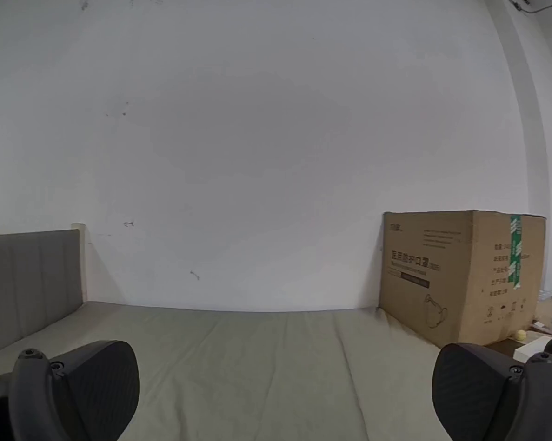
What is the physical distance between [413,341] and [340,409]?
502 mm

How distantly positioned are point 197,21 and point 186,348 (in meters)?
1.589

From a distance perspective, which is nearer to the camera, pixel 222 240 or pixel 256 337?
pixel 256 337

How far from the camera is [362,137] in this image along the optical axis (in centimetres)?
128.3

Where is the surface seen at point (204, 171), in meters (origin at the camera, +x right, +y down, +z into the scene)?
(-0.331, -0.226, 1.186)

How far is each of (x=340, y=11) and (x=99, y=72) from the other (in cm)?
146.4

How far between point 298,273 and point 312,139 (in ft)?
2.168

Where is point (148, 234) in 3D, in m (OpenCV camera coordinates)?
(-0.599, 0.069, 1.152)

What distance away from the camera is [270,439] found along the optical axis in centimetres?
40.3

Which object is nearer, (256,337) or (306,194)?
(256,337)

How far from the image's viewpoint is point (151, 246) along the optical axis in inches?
45.47

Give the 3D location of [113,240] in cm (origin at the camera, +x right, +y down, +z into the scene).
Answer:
(-78.6, 10.0, 112.7)

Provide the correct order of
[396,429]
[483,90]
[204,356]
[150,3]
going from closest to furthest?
1. [396,429]
2. [204,356]
3. [150,3]
4. [483,90]

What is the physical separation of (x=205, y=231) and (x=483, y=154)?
1829mm

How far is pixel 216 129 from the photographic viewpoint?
3.906 feet

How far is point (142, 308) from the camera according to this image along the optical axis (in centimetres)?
110.1

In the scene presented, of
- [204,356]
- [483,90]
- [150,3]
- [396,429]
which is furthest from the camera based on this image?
[483,90]

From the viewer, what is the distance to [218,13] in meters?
1.181

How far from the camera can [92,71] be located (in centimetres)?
108.5

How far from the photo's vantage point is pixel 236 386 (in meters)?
0.590

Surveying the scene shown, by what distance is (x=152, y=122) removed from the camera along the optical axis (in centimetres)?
114.8

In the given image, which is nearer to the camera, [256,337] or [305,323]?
[256,337]

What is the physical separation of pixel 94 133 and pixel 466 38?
2681 mm
